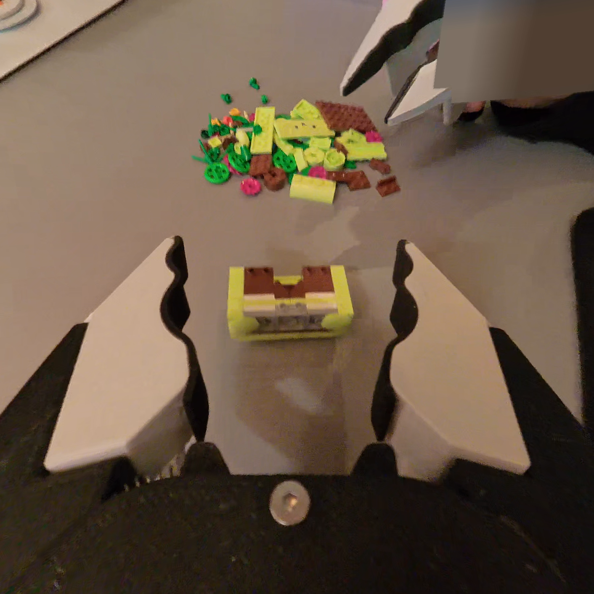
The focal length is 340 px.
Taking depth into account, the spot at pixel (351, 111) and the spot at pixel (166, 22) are 23 cm apart.
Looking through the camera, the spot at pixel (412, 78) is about 16 cm away.
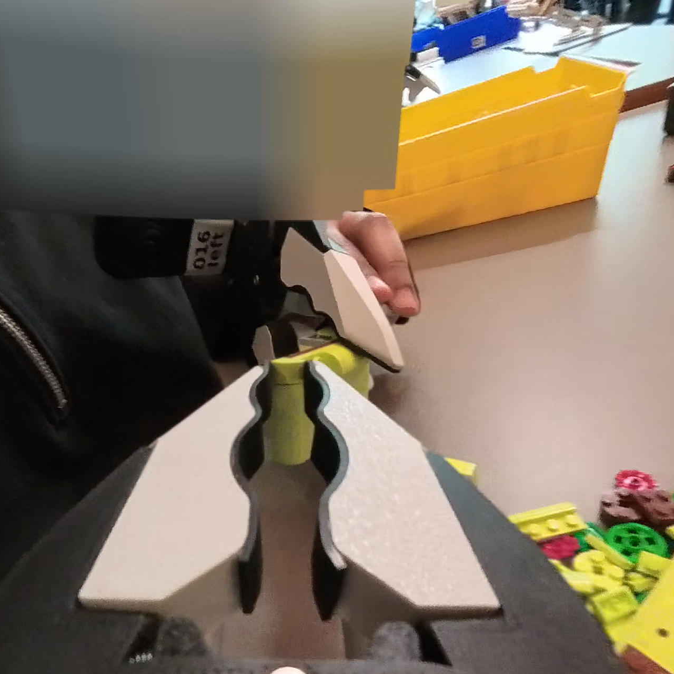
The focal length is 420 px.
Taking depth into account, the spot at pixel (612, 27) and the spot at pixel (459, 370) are 133 cm apart.
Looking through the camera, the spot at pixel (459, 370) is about 31 cm away.
